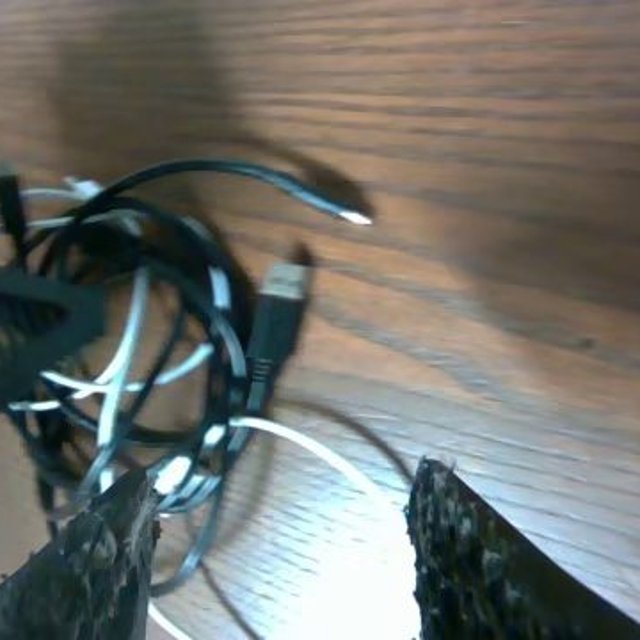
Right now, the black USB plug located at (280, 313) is 10.6 centimetres from the gripper tips.
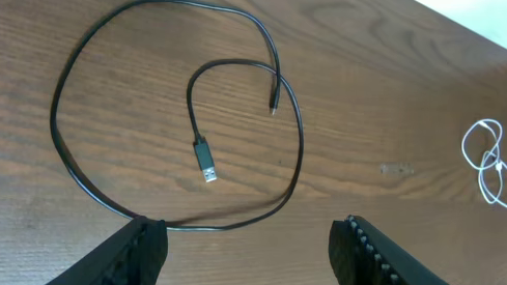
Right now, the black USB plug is 26.2 centimetres from the gripper tips.
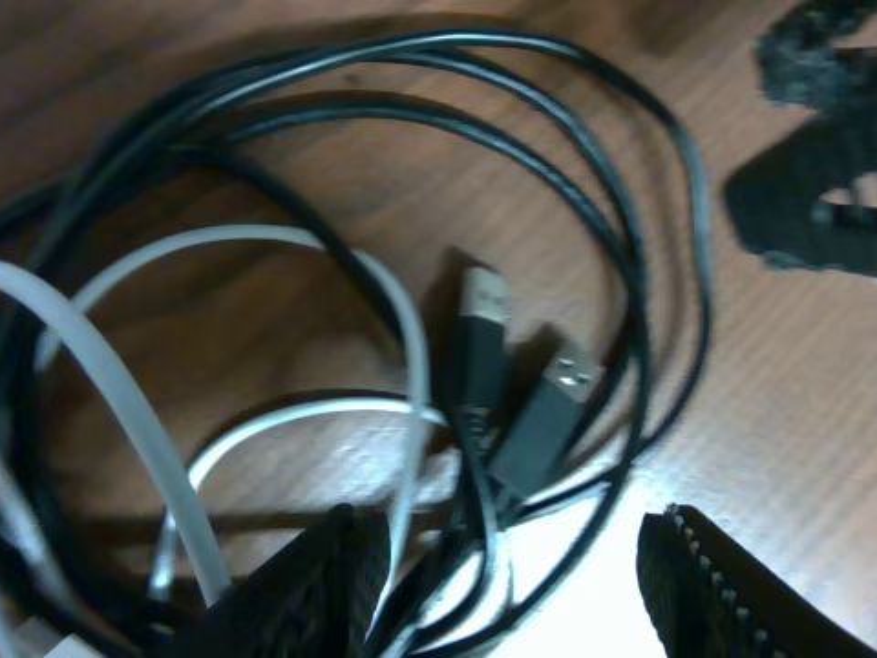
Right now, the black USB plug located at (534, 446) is 5.1 centimetres from the gripper tips.
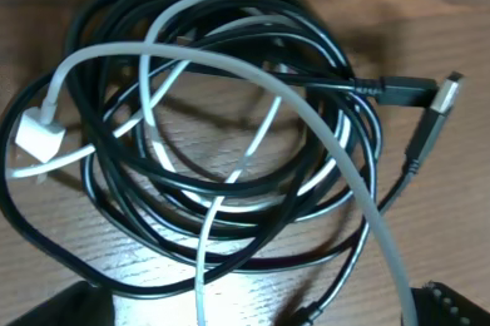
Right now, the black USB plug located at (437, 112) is 10.9 centimetres from the gripper tips.
